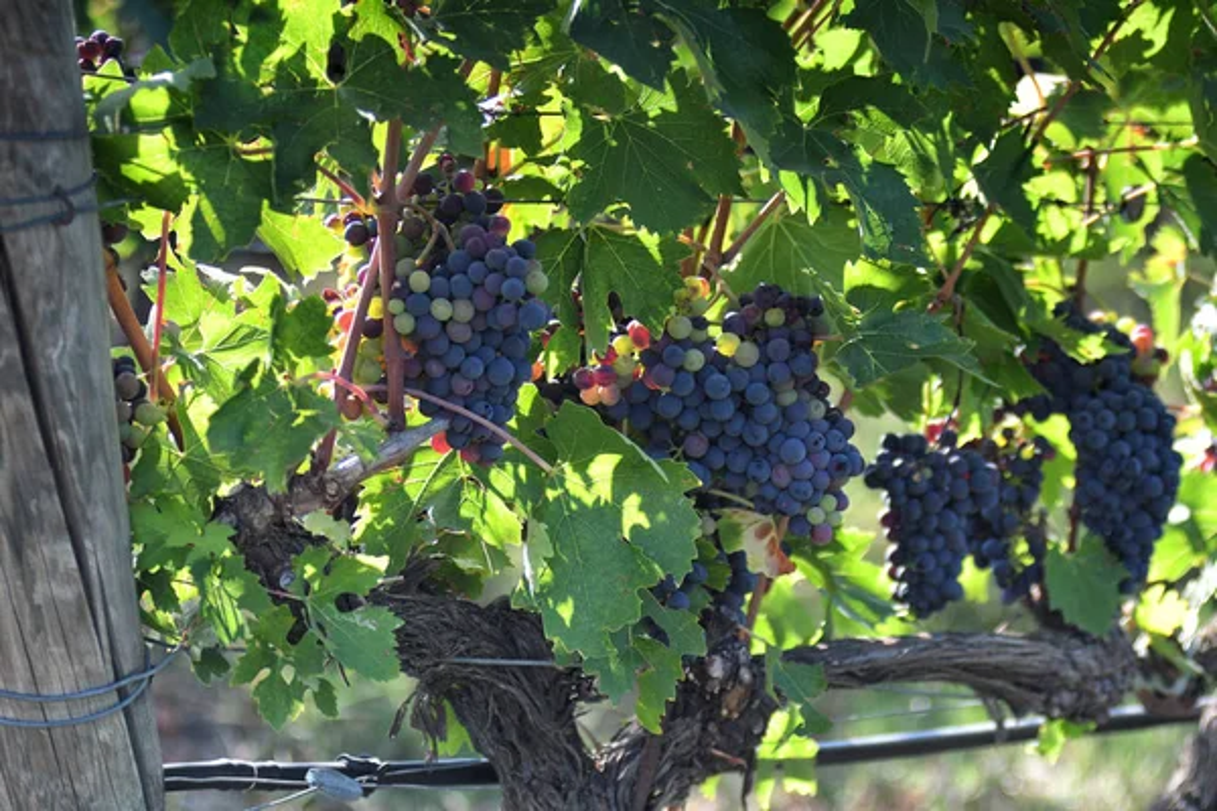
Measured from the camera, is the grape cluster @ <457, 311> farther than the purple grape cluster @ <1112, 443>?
No.
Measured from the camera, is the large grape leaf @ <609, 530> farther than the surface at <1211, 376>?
No.
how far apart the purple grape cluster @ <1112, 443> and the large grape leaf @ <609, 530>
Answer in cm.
49.6 centimetres.
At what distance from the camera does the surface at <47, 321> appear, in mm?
961 millimetres.
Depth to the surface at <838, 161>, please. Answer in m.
1.110 metres.
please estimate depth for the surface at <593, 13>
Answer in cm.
99.1 centimetres.
